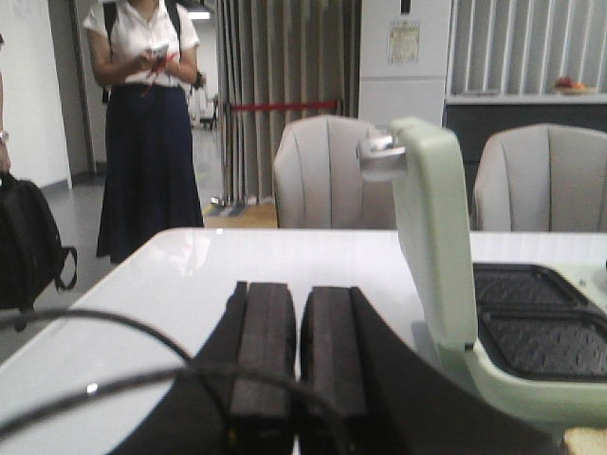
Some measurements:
depth to point column 121, row 101: 201.7cm
Distance (point column 503, row 348, point column 339, row 380): 38.3cm
range to point column 197, row 389: 7.6cm
camera-to-point column 181, row 248 distance: 82.5cm
